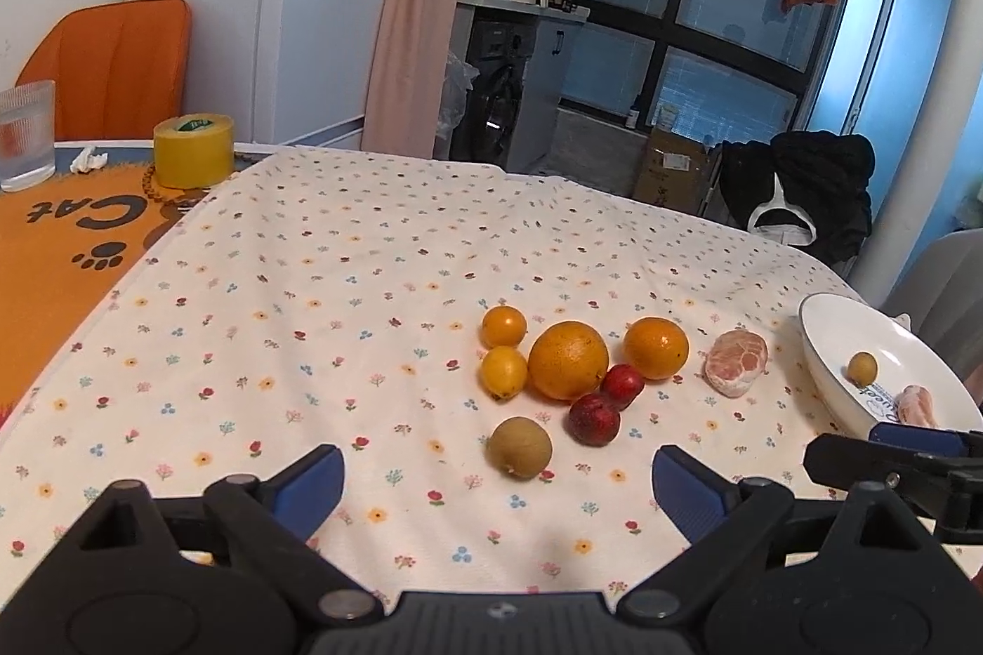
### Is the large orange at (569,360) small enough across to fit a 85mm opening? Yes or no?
Yes.

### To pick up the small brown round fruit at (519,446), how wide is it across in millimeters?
28mm.

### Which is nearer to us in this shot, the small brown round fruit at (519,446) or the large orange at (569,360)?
The small brown round fruit.

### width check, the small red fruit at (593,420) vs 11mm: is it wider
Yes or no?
Yes.

